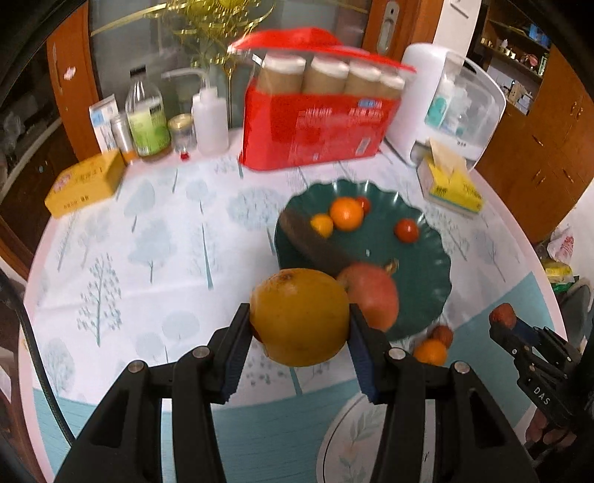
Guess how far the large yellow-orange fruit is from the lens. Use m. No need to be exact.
0.09
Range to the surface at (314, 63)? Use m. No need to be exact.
0.23
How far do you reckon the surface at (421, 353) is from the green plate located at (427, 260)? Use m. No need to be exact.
0.14
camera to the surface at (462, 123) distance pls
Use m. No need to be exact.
0.34
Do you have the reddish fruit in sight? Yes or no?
Yes
